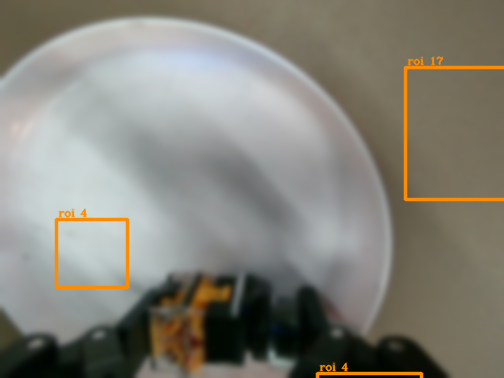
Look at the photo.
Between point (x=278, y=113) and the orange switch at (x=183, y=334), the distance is 0.096m.
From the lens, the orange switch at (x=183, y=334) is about 0.122m away.
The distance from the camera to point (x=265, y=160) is 0.127m.
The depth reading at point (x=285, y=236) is 0.136m.
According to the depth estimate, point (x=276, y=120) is 0.121m from the camera.
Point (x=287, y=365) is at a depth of 0.122m.
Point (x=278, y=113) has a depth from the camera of 0.120m.
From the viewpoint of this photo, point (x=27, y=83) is 0.118m away.
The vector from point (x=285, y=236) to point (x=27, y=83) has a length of 0.121m.
